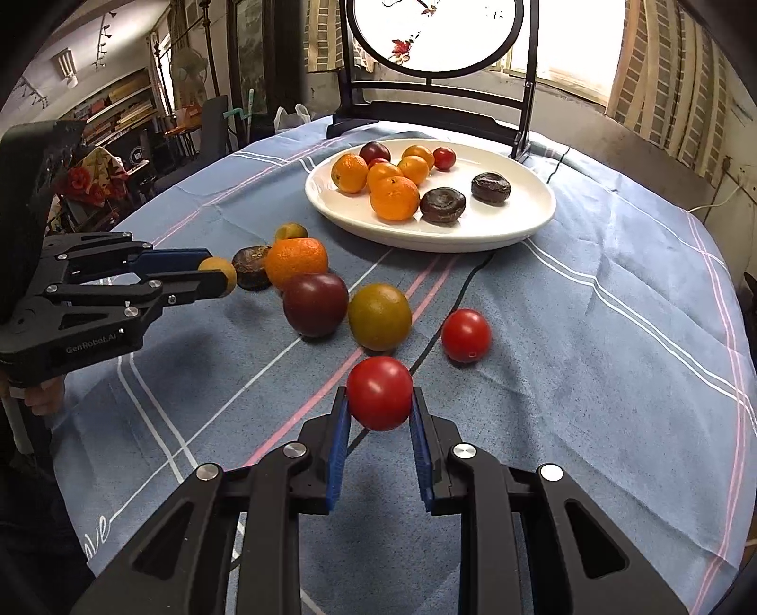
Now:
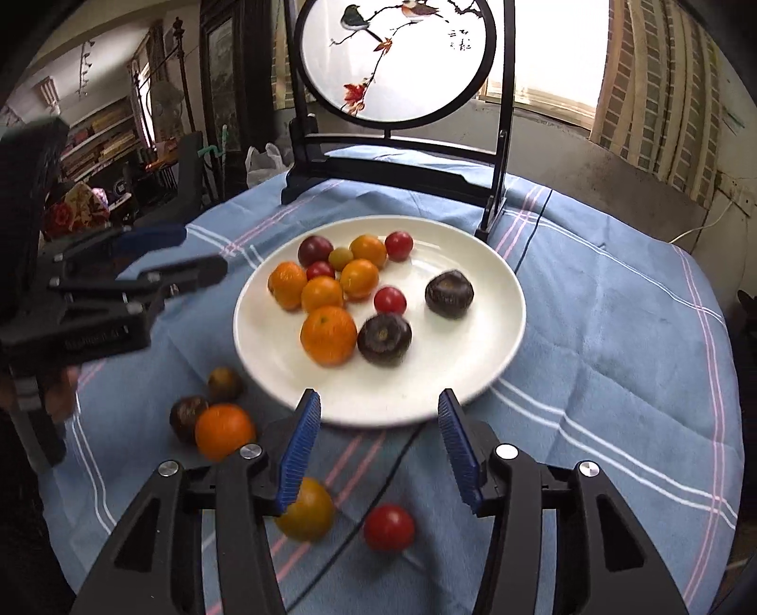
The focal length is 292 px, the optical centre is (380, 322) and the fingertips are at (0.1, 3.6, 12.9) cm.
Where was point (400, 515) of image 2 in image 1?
[477, 316]
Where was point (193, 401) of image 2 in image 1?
[260, 248]
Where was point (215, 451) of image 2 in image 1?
[290, 270]
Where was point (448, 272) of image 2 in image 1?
[489, 172]
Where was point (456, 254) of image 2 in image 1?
[492, 168]
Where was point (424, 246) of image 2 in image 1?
[465, 162]
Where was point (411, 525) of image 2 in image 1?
[487, 330]
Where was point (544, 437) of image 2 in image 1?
[583, 291]
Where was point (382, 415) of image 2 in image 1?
[452, 238]
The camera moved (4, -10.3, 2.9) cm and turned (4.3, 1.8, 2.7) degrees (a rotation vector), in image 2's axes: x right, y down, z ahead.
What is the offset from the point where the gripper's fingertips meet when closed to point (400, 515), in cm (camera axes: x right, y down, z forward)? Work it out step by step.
Match in image 1: (477, 316)
Lens distortion: too large to triangulate
Estimated depth ≈ 13.7 cm
Right of the camera ≈ 1.1 cm
Down from the camera ≈ 10.8 cm
From the fingertips = (right, down, depth) - fingertips = (1.1, 10.8, 13.7) - (0.1, 3.6, 12.9) = (1.0, 7.2, 0.8) cm
Between the fingers? no
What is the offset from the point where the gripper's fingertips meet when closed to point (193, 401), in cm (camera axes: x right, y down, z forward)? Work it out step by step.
Match in image 1: (260, 248)
Lens distortion: too large to triangulate
Estimated depth ≈ 19.2 cm
Right of the camera ≈ -14.9 cm
Down from the camera ≈ 6.4 cm
From the fingertips = (right, down, depth) - fingertips = (-14.9, 6.4, 19.2) - (0.1, 3.6, 12.9) = (-15.0, 2.8, 6.3) cm
Between the fingers? no
